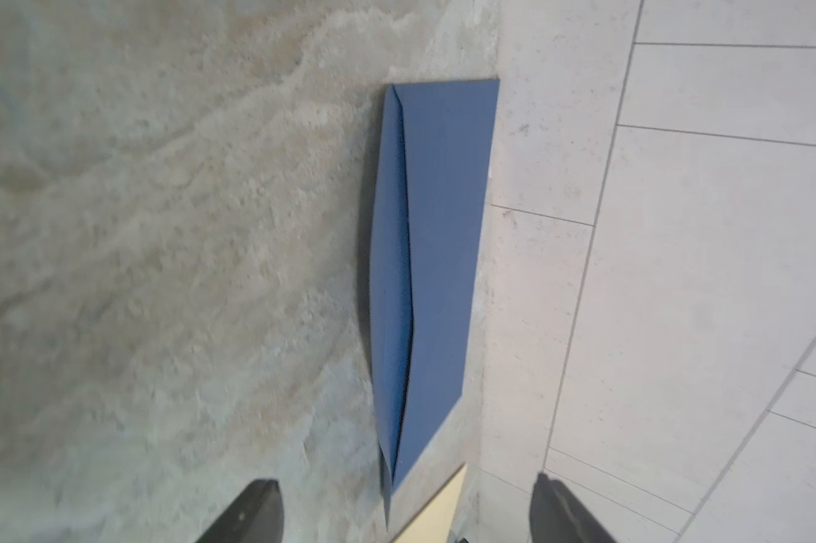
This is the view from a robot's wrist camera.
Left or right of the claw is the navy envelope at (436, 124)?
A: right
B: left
A
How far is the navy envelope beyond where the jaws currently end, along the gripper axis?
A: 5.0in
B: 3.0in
A
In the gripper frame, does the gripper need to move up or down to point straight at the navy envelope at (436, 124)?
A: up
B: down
A
